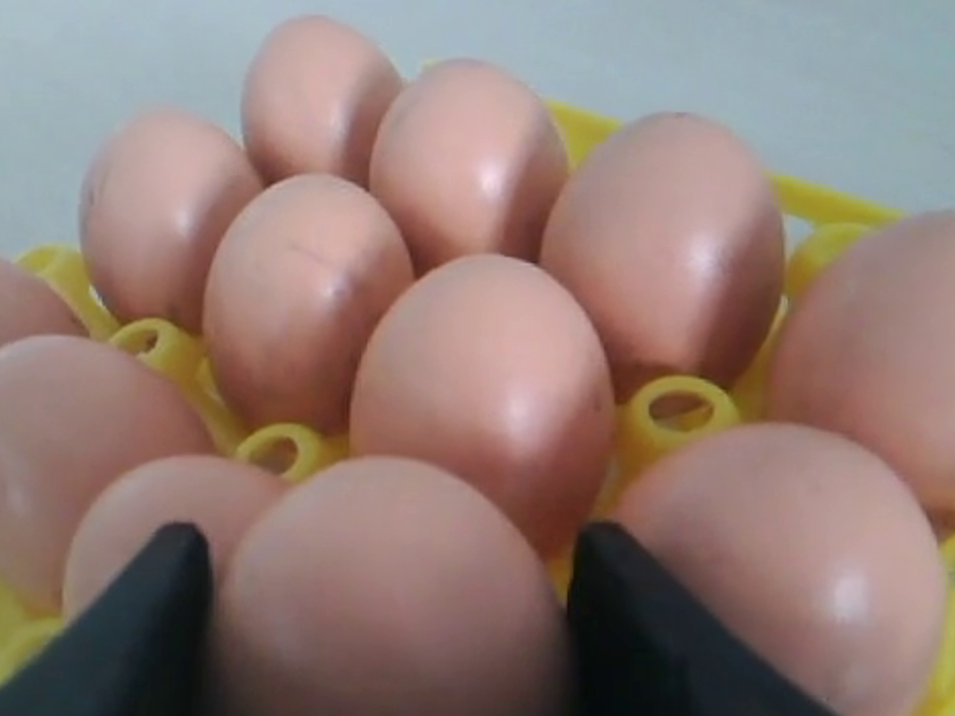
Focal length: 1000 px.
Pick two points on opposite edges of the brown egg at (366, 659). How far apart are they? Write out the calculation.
True size ≈ 3.6 cm
Opposite edges: (211, 659), (568, 659)
Apparent size = 568 − 211 = 357 px
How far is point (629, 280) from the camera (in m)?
0.175
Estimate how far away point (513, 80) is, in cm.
22.2
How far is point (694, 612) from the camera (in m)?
0.094
